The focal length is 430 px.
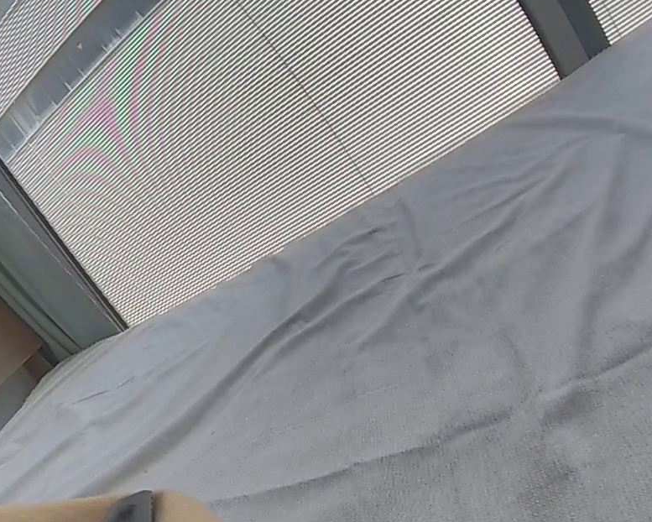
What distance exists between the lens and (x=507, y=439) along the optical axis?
275mm

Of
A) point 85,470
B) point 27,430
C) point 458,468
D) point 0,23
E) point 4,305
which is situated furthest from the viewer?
point 4,305

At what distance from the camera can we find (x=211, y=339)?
70.8cm

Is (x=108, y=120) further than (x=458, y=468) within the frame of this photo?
Yes

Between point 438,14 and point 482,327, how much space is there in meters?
0.80

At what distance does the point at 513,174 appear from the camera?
2.007 ft

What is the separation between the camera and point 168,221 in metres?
1.09

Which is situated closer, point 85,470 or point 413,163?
point 85,470

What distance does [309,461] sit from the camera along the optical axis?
0.34 meters

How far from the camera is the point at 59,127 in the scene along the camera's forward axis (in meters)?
1.00

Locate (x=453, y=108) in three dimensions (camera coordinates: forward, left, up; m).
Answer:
(0.992, -0.299, 0.332)

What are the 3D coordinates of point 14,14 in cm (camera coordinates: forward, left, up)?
(88.2, 79.1, 70.9)

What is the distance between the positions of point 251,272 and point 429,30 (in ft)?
2.15

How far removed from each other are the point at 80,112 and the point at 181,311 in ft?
1.98

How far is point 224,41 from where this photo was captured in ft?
3.05

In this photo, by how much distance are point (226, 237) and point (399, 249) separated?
23.79 inches

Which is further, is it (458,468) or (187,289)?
(187,289)

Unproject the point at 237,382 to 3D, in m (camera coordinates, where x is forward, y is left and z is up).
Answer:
(0.517, 0.103, -0.149)

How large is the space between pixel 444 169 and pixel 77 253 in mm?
1006

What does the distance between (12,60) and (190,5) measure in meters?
0.56

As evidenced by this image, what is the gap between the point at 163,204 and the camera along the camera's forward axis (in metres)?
1.08

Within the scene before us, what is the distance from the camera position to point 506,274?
431mm

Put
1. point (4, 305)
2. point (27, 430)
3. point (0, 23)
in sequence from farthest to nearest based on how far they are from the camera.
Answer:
1. point (4, 305)
2. point (0, 23)
3. point (27, 430)
